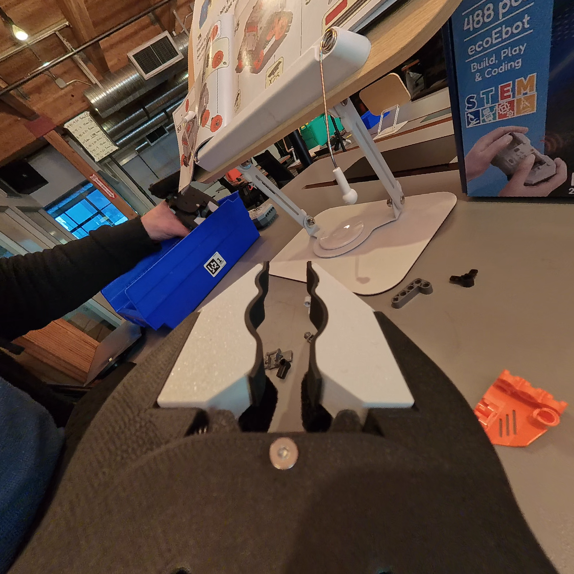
Q1. Please report the distance between the lens and the spot at (550,330). In millimetres, please. Just the number.
A1. 134

Q2. Estimate the real-world distance between the spot at (341,471) and the spot at (550,330). In millimetres, please. Just the number.
A2. 162

Q3. What's the distance to the spot at (446,163) from the camera position (millimetres)? Just the number.
A3. 330

